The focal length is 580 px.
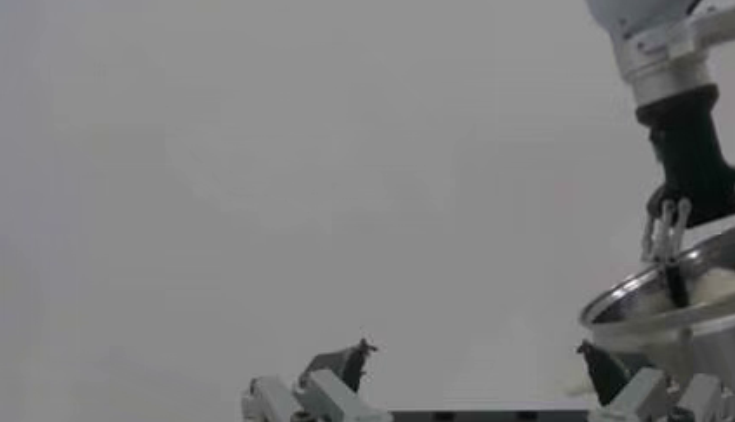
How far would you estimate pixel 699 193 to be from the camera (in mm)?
439

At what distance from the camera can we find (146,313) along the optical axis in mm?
654

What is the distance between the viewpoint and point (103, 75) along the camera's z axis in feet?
2.17

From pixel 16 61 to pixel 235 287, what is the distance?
0.34 meters

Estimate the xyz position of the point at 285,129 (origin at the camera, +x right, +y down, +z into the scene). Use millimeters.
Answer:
(-86, -88, 645)

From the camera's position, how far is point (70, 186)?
66.4cm

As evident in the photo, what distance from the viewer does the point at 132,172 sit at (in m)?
0.66

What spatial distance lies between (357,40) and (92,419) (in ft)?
1.65

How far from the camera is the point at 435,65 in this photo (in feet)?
2.08

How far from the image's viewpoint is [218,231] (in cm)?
64.9

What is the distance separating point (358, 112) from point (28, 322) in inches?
16.72

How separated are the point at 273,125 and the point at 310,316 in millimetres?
212

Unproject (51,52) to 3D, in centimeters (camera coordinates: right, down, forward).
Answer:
(-33.5, -16.8, 66.5)

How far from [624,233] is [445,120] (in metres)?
0.24

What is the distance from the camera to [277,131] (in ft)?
2.12

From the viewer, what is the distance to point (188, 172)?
65.3 cm

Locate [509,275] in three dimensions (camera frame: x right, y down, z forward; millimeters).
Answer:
(160, 72, 627)

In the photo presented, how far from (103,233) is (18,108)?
16.1 cm
